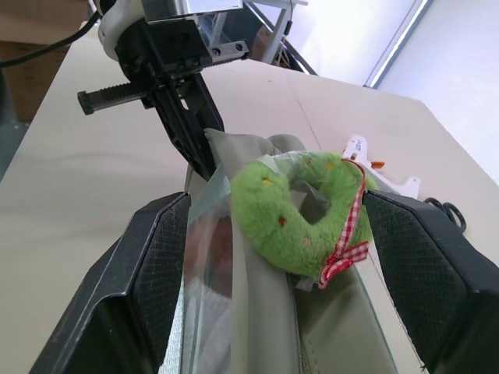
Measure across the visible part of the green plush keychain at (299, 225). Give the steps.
Actual size ≈ 5.5 cm
Endpoints: (296, 273), (306, 152)
Apparent size = √((306 − 296)² + (273 − 152)²) = 121 px
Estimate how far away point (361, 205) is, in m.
0.124
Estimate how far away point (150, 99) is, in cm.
20.5
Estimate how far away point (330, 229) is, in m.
0.125
